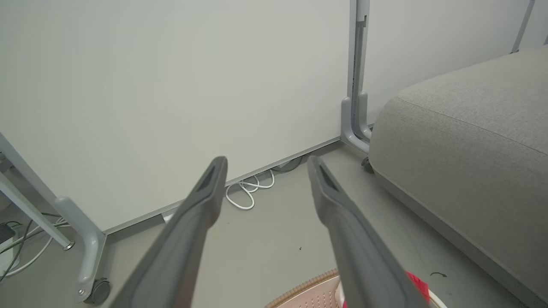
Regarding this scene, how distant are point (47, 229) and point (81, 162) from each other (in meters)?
0.367

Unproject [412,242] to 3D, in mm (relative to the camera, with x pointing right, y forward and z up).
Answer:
(367, 542, -251)

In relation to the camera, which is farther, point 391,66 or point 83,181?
point 391,66

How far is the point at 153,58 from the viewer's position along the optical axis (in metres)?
0.493

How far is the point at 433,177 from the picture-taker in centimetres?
44.7

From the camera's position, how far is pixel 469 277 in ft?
1.470

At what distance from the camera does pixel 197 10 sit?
48.5cm

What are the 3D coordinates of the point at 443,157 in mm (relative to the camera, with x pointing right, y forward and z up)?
(342, 415, -19)

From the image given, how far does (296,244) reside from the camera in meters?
0.596

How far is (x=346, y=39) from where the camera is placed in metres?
0.677

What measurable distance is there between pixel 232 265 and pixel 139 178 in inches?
14.54

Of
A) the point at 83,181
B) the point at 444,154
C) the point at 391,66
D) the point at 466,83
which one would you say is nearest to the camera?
the point at 444,154

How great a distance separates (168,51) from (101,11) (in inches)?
5.67

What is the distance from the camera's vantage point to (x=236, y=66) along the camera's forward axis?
1.899 feet

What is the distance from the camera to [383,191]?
697mm

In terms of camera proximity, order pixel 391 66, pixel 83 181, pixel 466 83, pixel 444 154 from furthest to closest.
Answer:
pixel 391 66, pixel 83 181, pixel 466 83, pixel 444 154

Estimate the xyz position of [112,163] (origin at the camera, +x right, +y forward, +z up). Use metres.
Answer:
(-0.442, 0.563, -0.042)

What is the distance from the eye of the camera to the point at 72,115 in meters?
0.477

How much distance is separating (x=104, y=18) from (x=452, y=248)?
3.177ft

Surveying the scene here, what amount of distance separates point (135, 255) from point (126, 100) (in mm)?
482

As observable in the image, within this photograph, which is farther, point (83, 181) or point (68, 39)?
point (83, 181)

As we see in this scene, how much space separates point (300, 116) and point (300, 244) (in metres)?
0.417
